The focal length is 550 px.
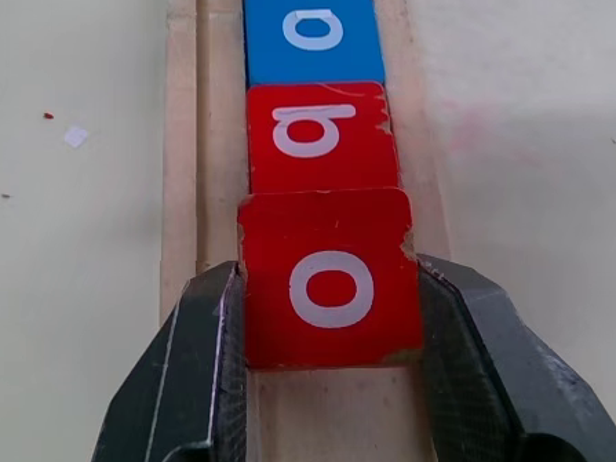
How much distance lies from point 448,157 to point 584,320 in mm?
44

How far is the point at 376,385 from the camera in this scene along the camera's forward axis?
0.103m

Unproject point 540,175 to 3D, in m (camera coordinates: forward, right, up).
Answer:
(0.124, 0.052, 0.012)

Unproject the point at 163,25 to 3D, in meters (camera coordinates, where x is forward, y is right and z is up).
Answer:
(0.132, -0.036, 0.051)

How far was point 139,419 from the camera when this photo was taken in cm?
6.0

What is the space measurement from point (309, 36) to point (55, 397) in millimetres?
94

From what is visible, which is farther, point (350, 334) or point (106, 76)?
point (106, 76)

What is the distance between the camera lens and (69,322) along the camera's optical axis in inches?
4.11

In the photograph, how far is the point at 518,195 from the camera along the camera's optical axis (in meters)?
0.121

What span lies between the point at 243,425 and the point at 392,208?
0.150ft

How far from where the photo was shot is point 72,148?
0.119 metres

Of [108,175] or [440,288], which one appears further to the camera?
[108,175]

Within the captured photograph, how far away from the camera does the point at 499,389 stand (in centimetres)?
6.4

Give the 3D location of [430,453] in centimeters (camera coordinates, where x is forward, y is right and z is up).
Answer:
(9.9, 2.2, -4.0)

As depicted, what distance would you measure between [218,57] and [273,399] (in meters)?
0.077

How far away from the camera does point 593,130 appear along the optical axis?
130mm

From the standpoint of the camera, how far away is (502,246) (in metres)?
0.116

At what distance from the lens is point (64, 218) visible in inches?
4.43

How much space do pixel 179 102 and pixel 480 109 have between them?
69 mm

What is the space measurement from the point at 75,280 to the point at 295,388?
0.049m
